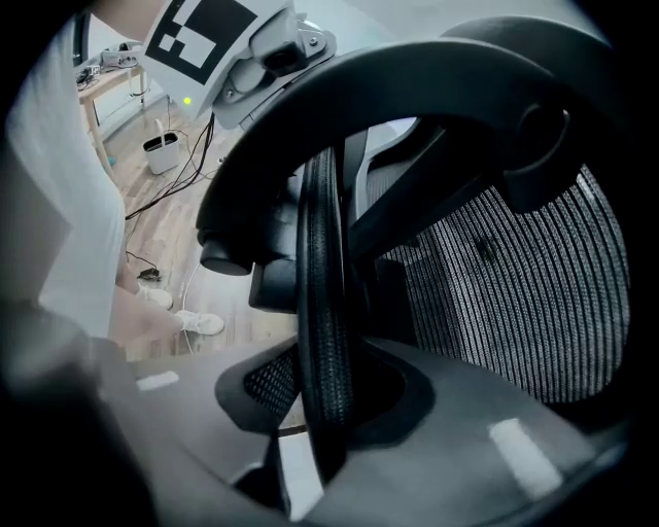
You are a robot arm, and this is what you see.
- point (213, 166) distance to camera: 100 cm
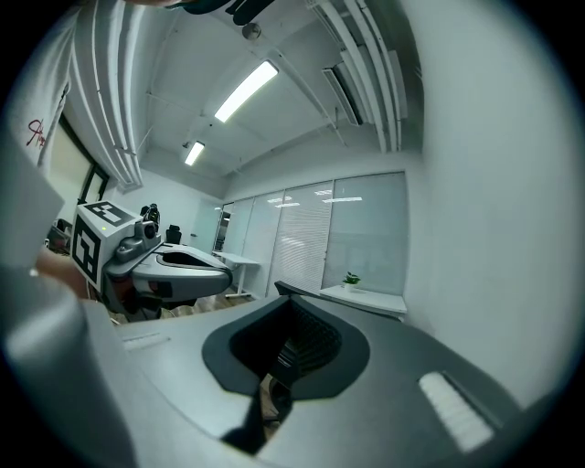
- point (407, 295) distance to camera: 126 cm
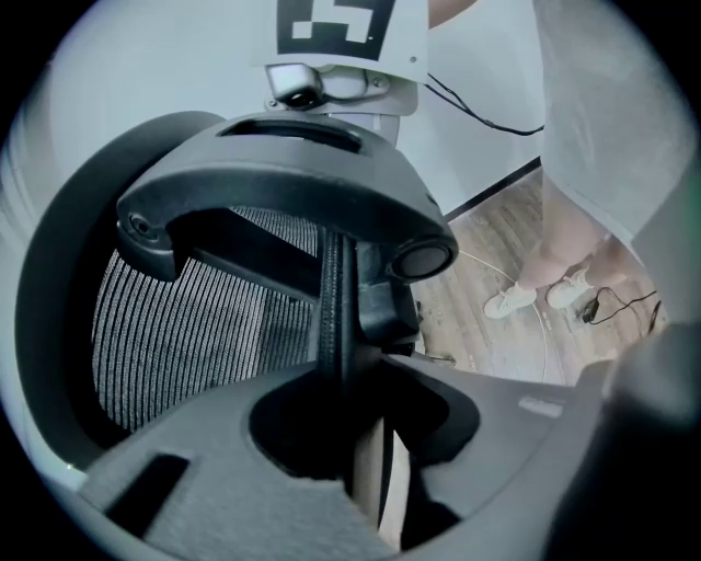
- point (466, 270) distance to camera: 84 cm
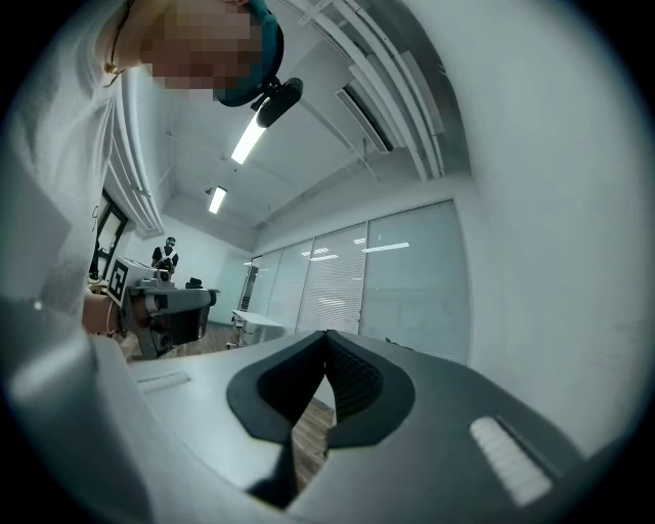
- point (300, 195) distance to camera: 343 cm
